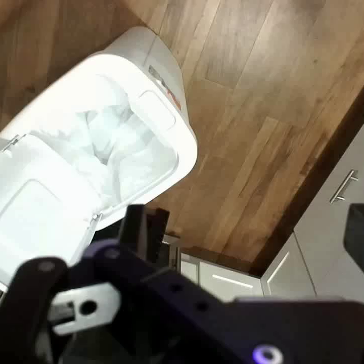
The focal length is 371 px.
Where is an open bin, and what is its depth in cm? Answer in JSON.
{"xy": [184, 147], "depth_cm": 75.1}
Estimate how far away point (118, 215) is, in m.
0.893
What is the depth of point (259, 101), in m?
1.277
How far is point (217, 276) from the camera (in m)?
1.568
